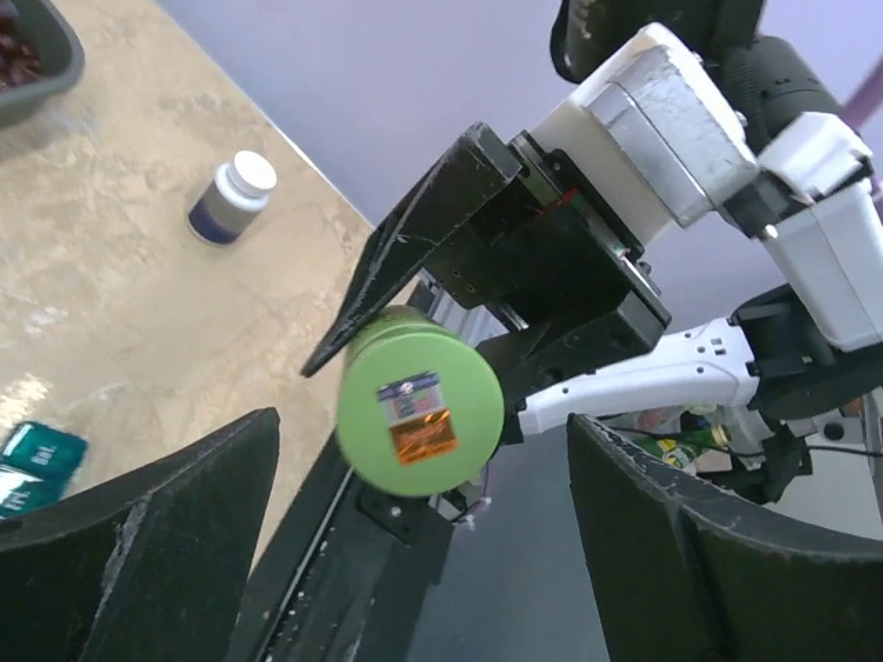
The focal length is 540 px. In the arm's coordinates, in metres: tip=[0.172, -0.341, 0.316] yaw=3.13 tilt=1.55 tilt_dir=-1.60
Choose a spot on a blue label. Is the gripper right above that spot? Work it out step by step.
Blue label: at (218, 221)
Spot straight below the gripper: (388, 443)
Error right in the picture ~ -0.032 m
Error up in the picture ~ 0.313 m
Picture right, in the arm's axes = (cos(yaw), sin(yaw)) = (cos(3.13), sin(3.13)) = (-1.000, 0.012)
Picture up, in the arm's axes = (-sin(yaw), cos(yaw)) = (-0.012, -1.000)
Move = error right * picture right + error up * picture up = -0.032 * (-1.000, 0.012) + 0.313 * (-0.012, -1.000) = (0.028, -0.313) m
Goal = tip + move = (0.172, -0.341) + (0.028, -0.313) = (0.200, -0.654) m
Length of the move = sqrt(0.028**2 + (-0.313)**2) = 0.314 m
Lined up (within 0.02 m)? 0.314 >= 0.02, so no
